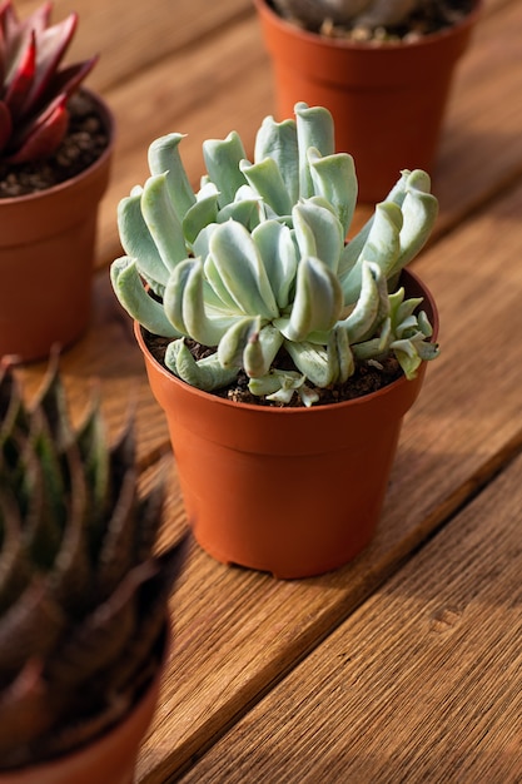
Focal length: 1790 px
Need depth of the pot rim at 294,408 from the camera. The distance from the camera to the pot rim at 294,408 is 34.9 cm.
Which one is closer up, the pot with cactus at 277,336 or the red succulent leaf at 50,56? Looking at the pot with cactus at 277,336 and the red succulent leaf at 50,56, the camera sits closer to the pot with cactus.
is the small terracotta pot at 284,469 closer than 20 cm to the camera no
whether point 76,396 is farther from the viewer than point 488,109 no
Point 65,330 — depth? Point 65,330 lies at roughly 44.7 cm from the camera.
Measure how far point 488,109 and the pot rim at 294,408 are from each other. Taking depth into account, point 488,109 and the pot rim at 294,408 are 21.7 cm apart.
